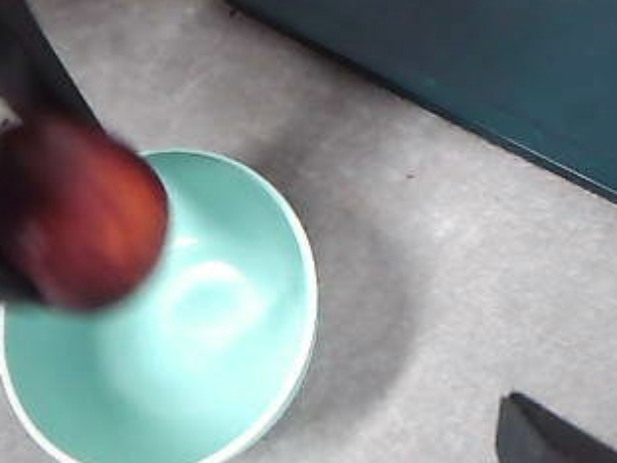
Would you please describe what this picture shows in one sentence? A blurry, round, reddish fruit-like object is at a dark gripper finger over a pale turquoise bowl on a grey surface, with a dark teal object along the top right.
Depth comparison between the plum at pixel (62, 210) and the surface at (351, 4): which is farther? surface at (351, 4)
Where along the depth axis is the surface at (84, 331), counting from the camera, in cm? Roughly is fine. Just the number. 35
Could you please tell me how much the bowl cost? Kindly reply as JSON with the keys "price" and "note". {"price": null, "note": "The photo can't show what the bowl cost, so I can't tell."}
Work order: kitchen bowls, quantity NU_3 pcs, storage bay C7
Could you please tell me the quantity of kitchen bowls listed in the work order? The quantity listed is NU_3 pcs.
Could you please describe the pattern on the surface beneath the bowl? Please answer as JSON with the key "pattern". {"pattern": "mottled, with uneven lighter and darker patches"}
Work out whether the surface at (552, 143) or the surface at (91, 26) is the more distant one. surface at (91, 26)
